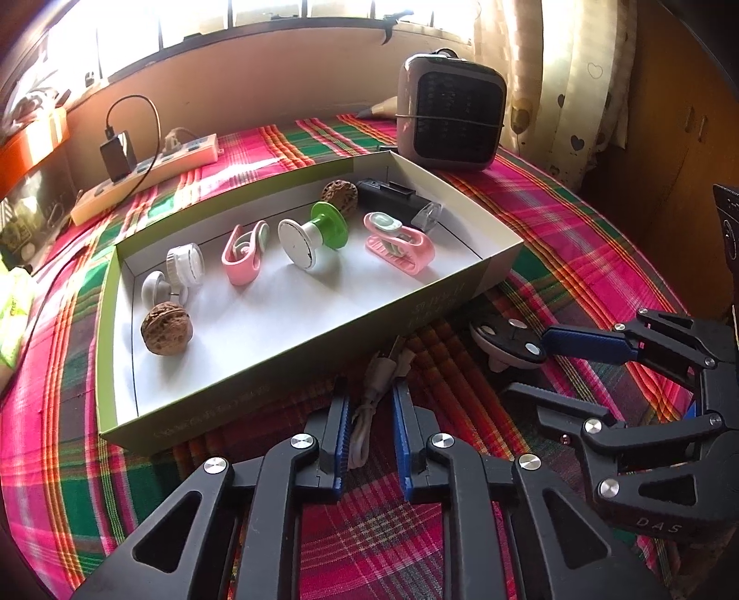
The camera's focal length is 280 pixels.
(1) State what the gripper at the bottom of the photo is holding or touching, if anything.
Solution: The gripper's jaws are open, and it doesn't appear to be holding anything, though a bundled white cable lies between them.
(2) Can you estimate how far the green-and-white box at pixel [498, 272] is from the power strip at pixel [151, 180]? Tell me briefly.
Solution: Somewhere around 412 millimetres.
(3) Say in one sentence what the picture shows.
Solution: The picture shows black robot grippers by a shallow box of small objects on a table covered with a bright plaid cloth.
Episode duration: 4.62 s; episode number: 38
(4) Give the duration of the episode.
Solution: 4.62 s
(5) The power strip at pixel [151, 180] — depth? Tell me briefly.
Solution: 265 millimetres, roughly.
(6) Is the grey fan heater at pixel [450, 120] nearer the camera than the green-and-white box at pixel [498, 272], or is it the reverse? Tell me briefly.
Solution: The green-and-white box.
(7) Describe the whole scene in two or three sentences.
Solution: A shallow green-and-white box holding walnuts, pink clips, a green-and-white spool and other small items sits on a colourful plaid cloth. Black gripper jaws reach in from the bottom, and another black gripper is on the right near a dark, rounded object. Behind the box are a power strip, a grey boxy appliance, a window and a curtain.
